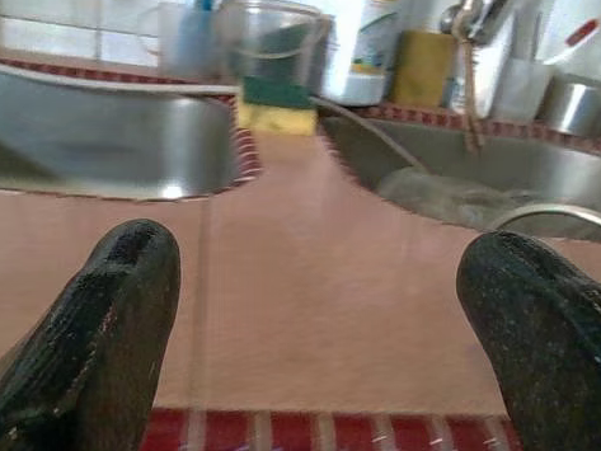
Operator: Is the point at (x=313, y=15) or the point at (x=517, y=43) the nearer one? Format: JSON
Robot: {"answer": "point at (x=313, y=15)"}
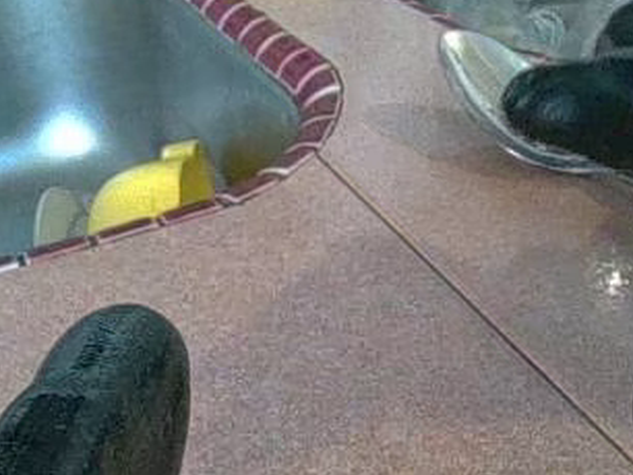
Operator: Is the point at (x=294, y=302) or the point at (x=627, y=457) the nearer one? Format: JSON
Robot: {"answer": "point at (x=627, y=457)"}
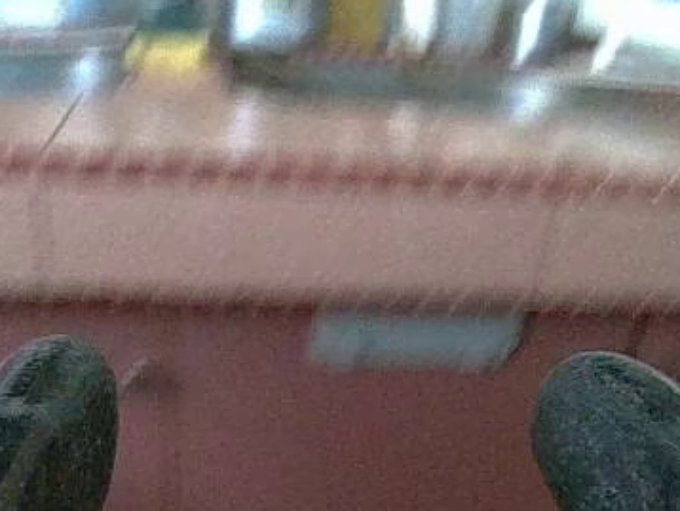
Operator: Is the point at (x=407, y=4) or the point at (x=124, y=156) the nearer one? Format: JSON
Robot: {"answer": "point at (x=124, y=156)"}
